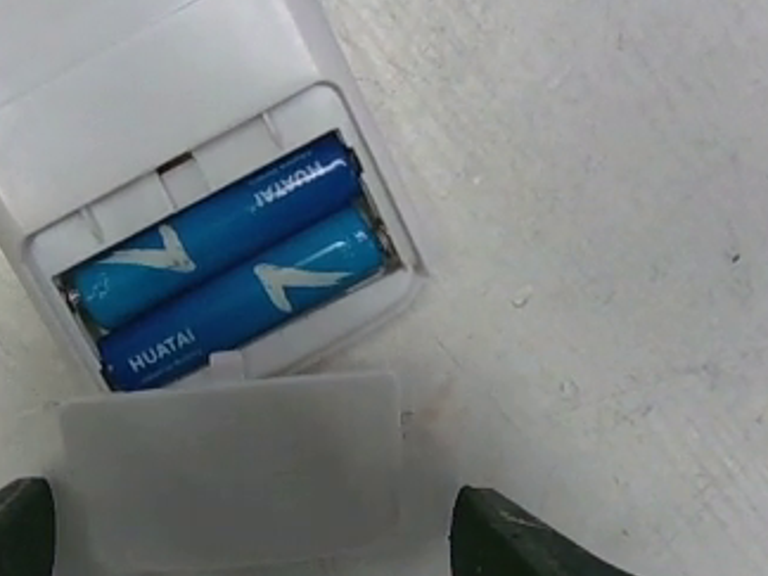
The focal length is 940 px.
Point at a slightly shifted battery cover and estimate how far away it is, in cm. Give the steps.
Pixel: (276, 470)
Edges: (65, 463), (399, 463)
Size in pixels = 399 - 65 = 334 px
Physical size ≈ 5.2 cm
Depth = focal length * physical size / size in pixels = 940 * 5.2 / 334 = 14.6 cm
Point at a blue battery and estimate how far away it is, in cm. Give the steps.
Pixel: (269, 205)
Edges: (78, 308), (353, 159)
Size in pixels = sqrt((353 - 78)^2 + (308 - 159)^2) = 313 px
Physical size ≈ 4.4 cm
Depth = focal length * physical size / size in pixels = 940 * 4.4 / 313 = 13.2 cm
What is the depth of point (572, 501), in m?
0.155
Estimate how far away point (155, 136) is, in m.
0.124
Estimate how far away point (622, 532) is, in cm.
15.7
